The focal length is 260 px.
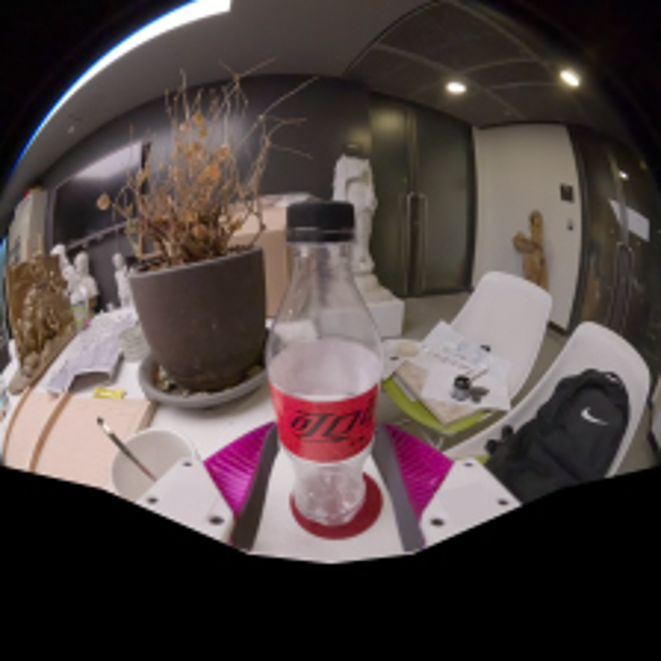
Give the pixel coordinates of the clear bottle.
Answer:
(326,370)

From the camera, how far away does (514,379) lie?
730mm

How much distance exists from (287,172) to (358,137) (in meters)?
0.869

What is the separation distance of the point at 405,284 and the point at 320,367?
322.5cm

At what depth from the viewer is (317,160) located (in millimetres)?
2120

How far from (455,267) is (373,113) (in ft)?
7.651

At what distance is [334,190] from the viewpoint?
74.89 inches

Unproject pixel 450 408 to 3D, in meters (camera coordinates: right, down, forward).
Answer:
(0.341, 0.230, 0.666)

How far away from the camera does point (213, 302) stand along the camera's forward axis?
0.296 meters

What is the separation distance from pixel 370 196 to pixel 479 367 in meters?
1.651

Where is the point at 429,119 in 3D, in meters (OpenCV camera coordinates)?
(1.250, -2.695, 2.264)

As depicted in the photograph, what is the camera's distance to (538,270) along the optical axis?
2.033m

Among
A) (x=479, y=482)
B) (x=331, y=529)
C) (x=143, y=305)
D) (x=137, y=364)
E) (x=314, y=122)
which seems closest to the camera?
(x=479, y=482)

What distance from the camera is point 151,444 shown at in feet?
0.564

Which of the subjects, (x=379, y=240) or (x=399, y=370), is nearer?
(x=399, y=370)

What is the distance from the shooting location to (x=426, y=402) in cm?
70.8

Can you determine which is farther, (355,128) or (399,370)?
(355,128)

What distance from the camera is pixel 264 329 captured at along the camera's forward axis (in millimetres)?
395

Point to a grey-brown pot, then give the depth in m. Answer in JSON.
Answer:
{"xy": [202, 317], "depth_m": 0.294}
